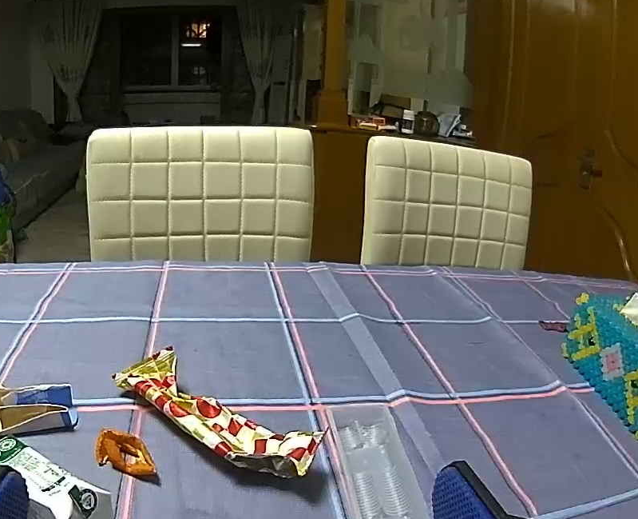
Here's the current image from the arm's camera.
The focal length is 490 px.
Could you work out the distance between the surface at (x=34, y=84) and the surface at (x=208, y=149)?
Just about 565.0 centimetres.

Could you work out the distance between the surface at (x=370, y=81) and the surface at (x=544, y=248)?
Just about 131.1 centimetres.

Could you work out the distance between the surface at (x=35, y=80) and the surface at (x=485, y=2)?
Just about 517.0 centimetres.

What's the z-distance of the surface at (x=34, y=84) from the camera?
Close to 503.5 centimetres.

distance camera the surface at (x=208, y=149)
81.8 centimetres or so.

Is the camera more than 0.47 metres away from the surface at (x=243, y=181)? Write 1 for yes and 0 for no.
1

